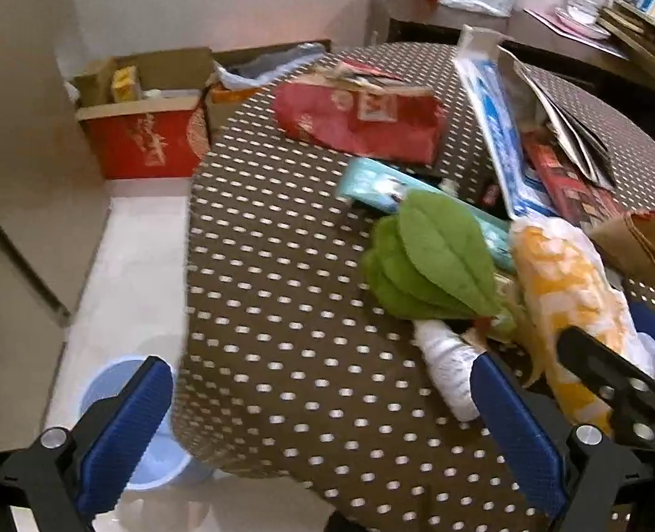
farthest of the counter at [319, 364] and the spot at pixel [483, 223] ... spot at pixel [483, 223]
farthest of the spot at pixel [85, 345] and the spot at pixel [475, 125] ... spot at pixel [85, 345]
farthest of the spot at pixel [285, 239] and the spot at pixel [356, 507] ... spot at pixel [285, 239]
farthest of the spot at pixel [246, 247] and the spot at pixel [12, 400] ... spot at pixel [12, 400]
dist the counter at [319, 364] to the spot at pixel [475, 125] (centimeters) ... 26.4
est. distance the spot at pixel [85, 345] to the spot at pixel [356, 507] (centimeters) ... 101.5
